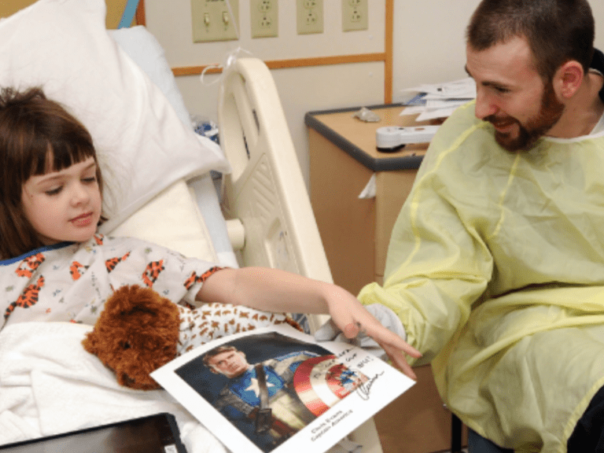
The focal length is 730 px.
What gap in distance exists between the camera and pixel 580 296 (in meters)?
1.26

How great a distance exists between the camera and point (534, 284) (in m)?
1.34

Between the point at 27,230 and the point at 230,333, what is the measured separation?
1.30ft

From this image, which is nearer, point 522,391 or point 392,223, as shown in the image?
point 522,391

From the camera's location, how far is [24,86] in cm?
138

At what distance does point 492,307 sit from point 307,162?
98 cm

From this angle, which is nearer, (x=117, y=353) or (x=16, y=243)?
(x=117, y=353)

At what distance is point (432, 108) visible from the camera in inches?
73.0

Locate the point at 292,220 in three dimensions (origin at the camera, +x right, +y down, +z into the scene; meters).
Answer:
(-0.02, -0.01, 1.26)

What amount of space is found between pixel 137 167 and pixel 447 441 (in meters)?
1.05

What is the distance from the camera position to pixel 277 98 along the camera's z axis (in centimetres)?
144

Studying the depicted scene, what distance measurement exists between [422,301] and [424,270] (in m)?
0.07

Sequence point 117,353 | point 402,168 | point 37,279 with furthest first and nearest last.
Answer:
point 402,168, point 37,279, point 117,353

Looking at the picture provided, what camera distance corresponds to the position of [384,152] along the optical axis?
5.48ft

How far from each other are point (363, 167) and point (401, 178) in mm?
141

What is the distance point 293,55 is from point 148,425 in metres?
1.36

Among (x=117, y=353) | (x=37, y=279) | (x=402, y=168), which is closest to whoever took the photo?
(x=117, y=353)

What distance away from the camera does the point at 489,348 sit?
1.28 meters

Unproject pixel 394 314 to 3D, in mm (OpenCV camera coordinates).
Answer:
(144, 136, 1136)

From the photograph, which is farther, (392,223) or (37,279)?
(392,223)

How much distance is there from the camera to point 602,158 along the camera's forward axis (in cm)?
124

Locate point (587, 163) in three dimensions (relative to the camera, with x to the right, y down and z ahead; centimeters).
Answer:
(49, -11, 125)

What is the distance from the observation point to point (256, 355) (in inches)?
39.9
